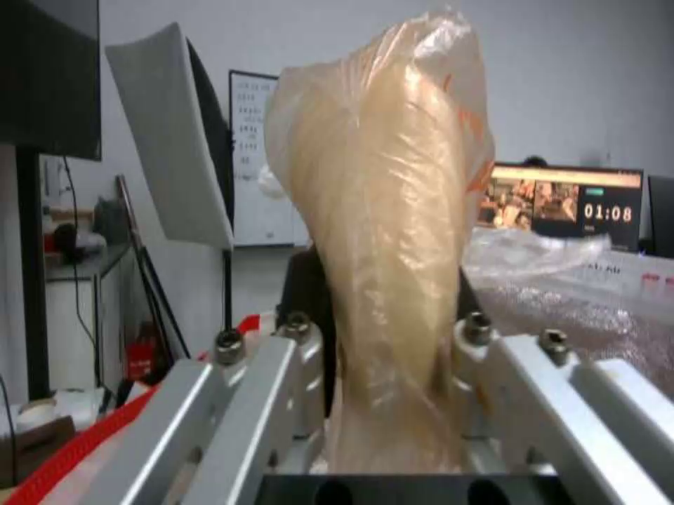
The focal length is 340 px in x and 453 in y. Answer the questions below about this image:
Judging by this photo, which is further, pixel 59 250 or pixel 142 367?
pixel 142 367

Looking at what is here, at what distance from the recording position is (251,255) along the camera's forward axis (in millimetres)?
2852

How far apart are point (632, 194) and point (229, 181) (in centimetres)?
153.2

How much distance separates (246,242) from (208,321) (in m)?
0.633

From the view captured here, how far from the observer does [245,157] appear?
2597mm

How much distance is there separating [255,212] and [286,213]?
0.238 m

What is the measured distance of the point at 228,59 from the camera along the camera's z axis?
2603mm

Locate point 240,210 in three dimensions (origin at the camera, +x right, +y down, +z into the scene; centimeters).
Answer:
(-76.1, -23.1, 263.7)

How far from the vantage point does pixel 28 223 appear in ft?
3.321

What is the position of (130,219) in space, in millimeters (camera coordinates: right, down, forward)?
(-1473, -166, 2395)

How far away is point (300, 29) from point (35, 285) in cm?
231.4

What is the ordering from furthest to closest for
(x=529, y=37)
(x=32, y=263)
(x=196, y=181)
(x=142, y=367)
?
(x=529, y=37) → (x=142, y=367) → (x=196, y=181) → (x=32, y=263)

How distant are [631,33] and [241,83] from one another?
4.076 meters

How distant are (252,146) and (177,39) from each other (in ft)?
4.252

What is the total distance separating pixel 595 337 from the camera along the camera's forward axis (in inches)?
9.84

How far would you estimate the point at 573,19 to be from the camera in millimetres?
3431

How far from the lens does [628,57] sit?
11.996ft

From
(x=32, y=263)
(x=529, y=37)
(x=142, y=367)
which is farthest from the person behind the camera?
(x=529, y=37)

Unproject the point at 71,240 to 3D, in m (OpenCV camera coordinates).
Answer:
(-1.302, -0.034, 1.645)

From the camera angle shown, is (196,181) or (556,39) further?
(556,39)

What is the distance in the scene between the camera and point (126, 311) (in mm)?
2267

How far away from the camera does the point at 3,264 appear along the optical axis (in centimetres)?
101.0

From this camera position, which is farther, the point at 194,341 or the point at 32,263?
the point at 194,341
